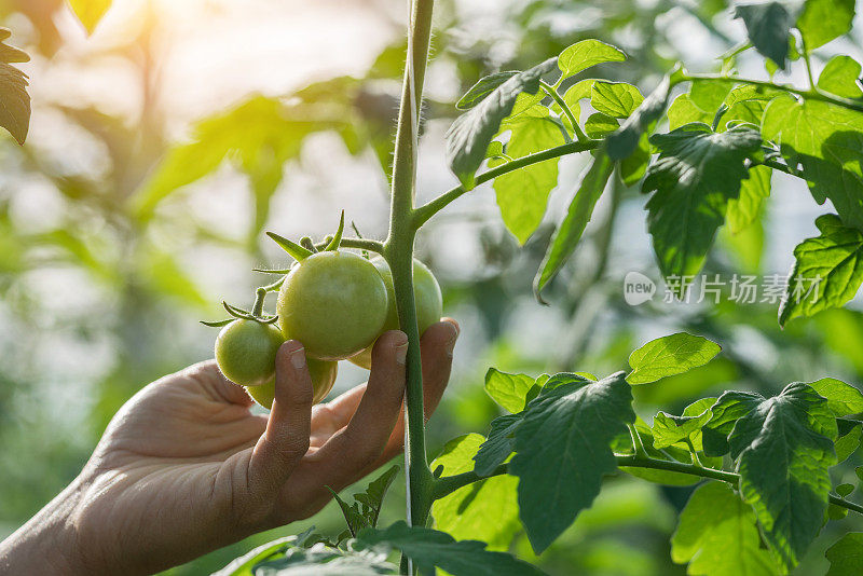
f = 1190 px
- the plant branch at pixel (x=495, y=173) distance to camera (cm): 52.5
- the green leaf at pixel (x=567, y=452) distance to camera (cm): 45.4
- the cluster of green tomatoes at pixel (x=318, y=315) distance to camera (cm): 54.4
